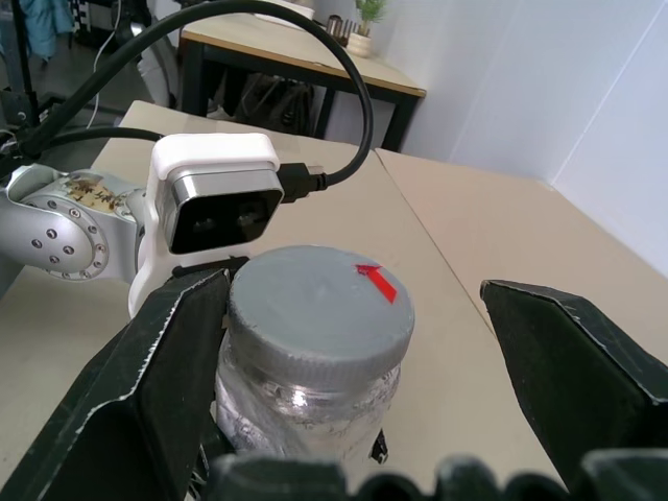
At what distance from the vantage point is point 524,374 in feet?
0.28

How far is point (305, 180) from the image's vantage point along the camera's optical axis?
18.8 centimetres

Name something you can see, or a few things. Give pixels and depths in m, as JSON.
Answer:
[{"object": "grey lid", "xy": [314, 307], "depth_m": 0.095}]

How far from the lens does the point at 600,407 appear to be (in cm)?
6.3

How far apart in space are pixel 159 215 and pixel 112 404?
113mm

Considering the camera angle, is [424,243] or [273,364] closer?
[273,364]

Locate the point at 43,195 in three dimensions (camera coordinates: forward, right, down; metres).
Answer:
(0.218, -0.149, -0.028)

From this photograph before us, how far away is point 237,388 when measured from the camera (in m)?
0.10

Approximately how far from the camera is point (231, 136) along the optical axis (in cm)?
15.8

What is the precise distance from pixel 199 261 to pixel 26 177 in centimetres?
12.1

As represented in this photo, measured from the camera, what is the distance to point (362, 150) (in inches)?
8.46

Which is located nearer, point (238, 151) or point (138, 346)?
point (138, 346)

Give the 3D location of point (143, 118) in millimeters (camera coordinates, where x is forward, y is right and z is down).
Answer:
(619, -271, -196)

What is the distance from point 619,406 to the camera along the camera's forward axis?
0.197 feet

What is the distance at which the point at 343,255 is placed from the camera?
0.12 metres

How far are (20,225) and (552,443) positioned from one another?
0.26 meters

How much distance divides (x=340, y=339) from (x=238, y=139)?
9.8 cm

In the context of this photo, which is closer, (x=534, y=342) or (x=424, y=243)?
(x=534, y=342)
